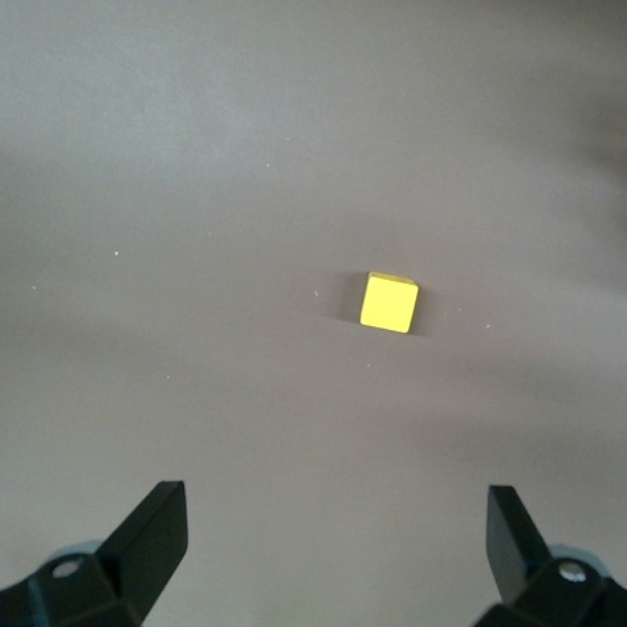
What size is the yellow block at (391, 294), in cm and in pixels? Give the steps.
Physical size ≈ 5.3 cm
Edge pixels: (384, 328), (395, 276)
Apparent size = √((395 − 384)² + (328 − 276)²) = 53 px
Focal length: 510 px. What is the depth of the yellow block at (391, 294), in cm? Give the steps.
Distance = focal length × physical size ÷ apparent size = 510 × 5.3 ÷ 53 = 51.0 cm
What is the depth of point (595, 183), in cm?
53.8
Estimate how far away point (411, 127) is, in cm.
52.8
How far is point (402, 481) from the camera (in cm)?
60.6
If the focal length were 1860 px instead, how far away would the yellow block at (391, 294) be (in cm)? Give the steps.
Distance = focal length × physical size ÷ apparent size = 1860 × 5.3 ÷ 53 = 186.0 cm
